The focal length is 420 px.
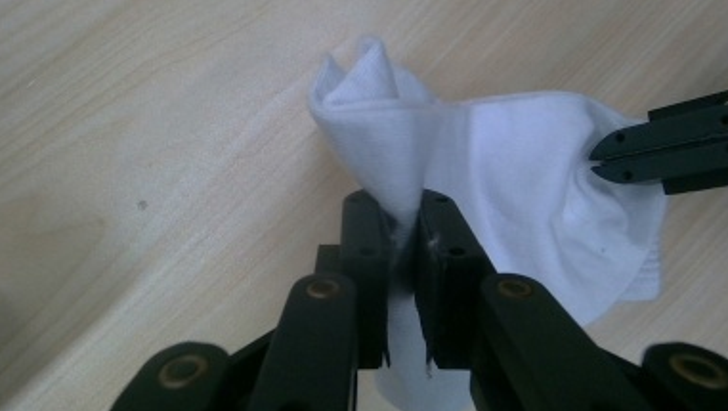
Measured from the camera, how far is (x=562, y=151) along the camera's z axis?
15.6 centimetres

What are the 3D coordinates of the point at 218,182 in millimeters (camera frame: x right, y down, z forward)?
(-53, -8, 150)

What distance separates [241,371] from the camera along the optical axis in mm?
62

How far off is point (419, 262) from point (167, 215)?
10.0 centimetres

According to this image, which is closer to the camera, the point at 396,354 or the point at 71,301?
the point at 396,354

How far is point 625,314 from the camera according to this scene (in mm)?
183

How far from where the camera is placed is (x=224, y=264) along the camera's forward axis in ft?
0.495

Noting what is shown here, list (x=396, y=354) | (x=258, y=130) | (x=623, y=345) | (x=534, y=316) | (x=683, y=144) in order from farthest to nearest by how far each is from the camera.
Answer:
(x=623, y=345), (x=258, y=130), (x=683, y=144), (x=396, y=354), (x=534, y=316)

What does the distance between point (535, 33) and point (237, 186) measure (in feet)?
0.456

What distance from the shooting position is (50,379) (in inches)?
5.49

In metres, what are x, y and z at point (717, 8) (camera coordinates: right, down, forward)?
(0.166, -0.093, 0.195)

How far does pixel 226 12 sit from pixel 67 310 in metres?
0.120

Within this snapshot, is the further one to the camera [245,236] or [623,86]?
[623,86]

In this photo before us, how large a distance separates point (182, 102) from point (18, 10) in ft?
0.200

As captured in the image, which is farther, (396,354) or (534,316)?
(396,354)

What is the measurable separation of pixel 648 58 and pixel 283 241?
18.1 centimetres

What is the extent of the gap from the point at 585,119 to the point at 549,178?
0.026 meters

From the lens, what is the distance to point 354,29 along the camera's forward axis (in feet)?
0.526

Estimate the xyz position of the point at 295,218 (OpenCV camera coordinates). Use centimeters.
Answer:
(-2.6, 0.5, 15.6)

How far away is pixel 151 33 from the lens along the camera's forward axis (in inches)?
5.74

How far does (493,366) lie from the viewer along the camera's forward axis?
6.9 centimetres

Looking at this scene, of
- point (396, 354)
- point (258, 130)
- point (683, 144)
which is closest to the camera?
point (396, 354)

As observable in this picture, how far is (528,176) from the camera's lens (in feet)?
0.511
